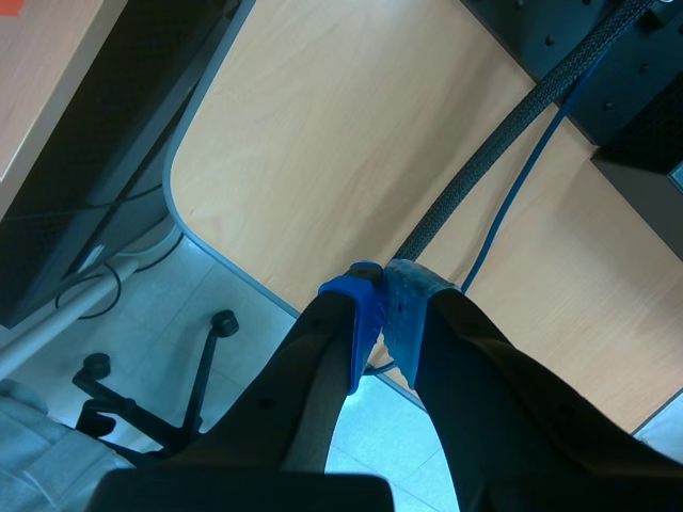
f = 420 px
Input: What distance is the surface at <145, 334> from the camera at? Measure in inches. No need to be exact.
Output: 43 in
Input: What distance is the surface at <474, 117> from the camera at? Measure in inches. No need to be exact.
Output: 11 in
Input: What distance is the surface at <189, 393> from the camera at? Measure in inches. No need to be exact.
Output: 45 in
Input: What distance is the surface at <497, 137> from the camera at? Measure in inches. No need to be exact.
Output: 10 in
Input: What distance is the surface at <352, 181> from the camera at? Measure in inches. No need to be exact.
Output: 12 in
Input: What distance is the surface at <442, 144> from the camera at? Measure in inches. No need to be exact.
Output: 11 in
